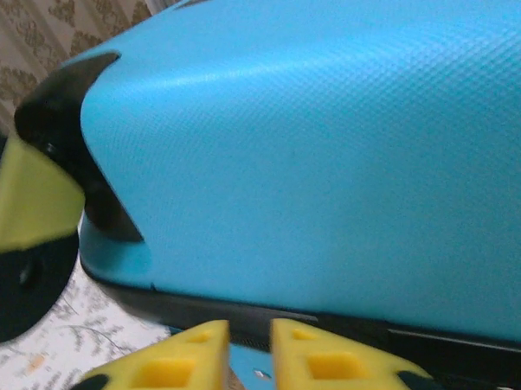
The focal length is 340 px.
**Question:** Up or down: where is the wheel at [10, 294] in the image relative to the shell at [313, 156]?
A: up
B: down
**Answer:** B

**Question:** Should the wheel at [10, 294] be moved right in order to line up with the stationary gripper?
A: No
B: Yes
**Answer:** B

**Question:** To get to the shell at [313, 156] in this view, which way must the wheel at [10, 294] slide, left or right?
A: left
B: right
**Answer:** B

